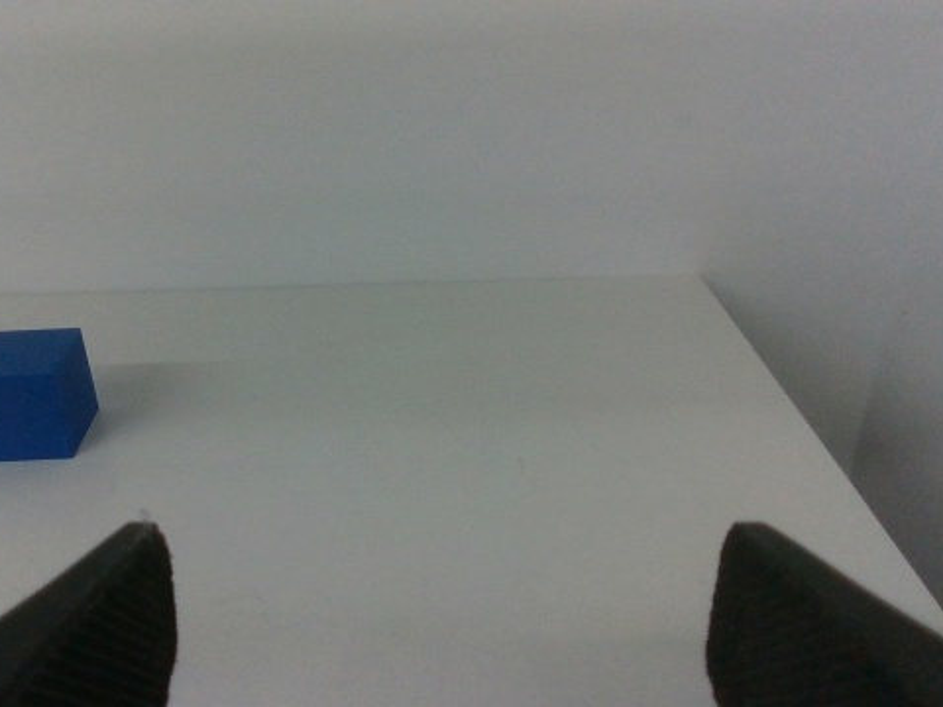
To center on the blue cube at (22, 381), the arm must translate left.
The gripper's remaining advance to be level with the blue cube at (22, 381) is 11.8 in.
